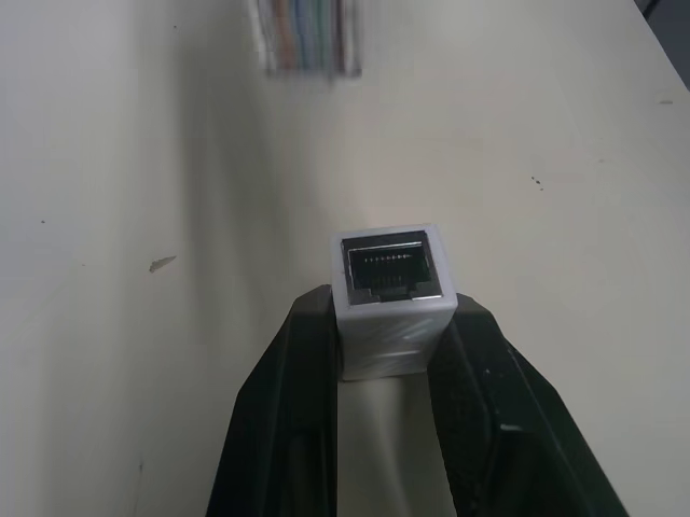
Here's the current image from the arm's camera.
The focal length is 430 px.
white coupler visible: yes
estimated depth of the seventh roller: not in view
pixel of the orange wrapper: not in view
